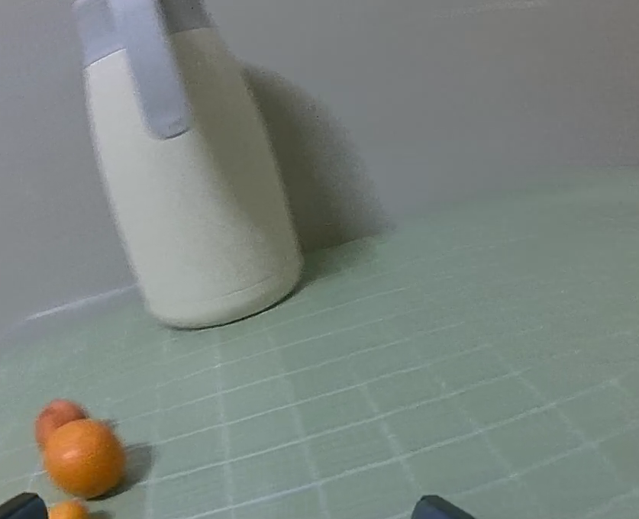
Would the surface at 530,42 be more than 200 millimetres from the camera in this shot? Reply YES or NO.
YES
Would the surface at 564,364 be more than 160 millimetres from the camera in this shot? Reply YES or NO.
YES
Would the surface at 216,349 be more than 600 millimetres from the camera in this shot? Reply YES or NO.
NO
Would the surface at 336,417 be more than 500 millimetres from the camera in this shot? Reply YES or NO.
NO
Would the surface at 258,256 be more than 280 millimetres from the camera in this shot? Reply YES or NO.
YES
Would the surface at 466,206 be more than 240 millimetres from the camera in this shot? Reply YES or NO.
YES
